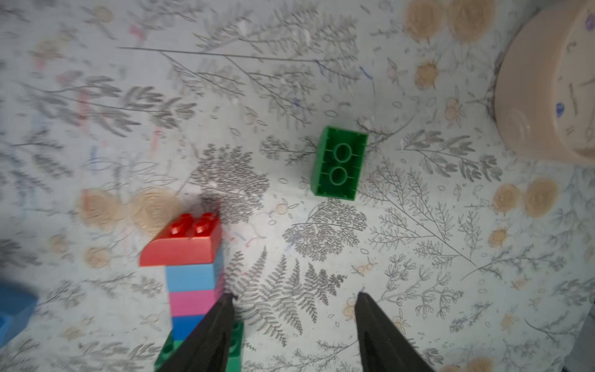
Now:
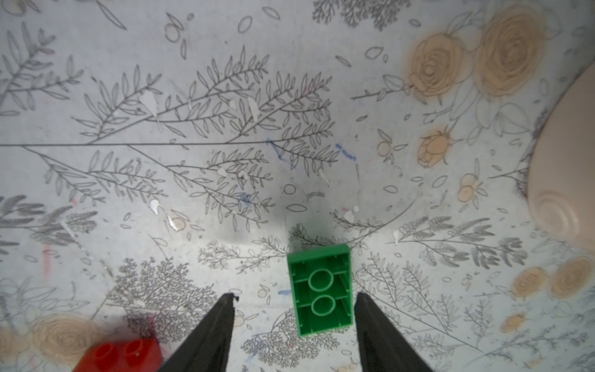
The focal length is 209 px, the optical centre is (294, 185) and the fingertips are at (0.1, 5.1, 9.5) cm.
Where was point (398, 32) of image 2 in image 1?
out of view
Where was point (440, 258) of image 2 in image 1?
[435, 167]
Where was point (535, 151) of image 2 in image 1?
[497, 84]
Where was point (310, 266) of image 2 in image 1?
[337, 139]
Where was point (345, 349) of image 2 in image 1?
[363, 248]
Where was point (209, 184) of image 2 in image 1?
[273, 89]
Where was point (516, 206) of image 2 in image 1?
[488, 128]
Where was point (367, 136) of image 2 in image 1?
[380, 62]
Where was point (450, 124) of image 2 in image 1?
[436, 58]
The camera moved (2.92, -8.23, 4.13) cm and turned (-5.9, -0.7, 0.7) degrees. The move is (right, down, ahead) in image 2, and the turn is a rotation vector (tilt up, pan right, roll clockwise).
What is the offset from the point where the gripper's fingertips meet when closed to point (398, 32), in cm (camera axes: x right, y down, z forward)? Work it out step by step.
Same point in image 1: out of view, so can't triangulate
Estimated depth ≈ 9.8 cm
Right of the camera ≈ 4.9 cm
Down from the camera ≈ -6.8 cm
From the fingertips = (right, down, depth) − fingertips = (4.9, -6.8, 9.8) − (0.1, 5.1, 9.5) = (4.8, -11.9, 0.3) cm
Between the fingers? no
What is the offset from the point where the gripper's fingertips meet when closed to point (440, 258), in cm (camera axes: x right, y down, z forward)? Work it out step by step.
Same point in image 1: (435, 167)
Lens distortion: small
Without the rotation = (435, 167) rotated by (5.9, 0.7, -0.7) degrees = (441, 143)
Parallax in y = 143 − 258 = -115 px
Pixels from centre = 143 − 185 = -42 px
Depth = (focal length × move down − pixels from centre × move ahead) ÷ parallax = (209 × (-8.23) − (-42) × 4.13) ÷ (-115) = (-1720.07 − (-173.46)) ÷ (-115) = -1546.61 ÷ (-115) = 13.4 cm
Right of the camera ≈ 9.4 cm
Down from the camera ≈ 4.4 cm
From the fingertips = (right, down, depth) − fingertips = (9.4, 4.4, 13.4) − (0.1, 5.1, 9.5) = (9.3, -0.7, 3.9) cm
Between the fingers? no
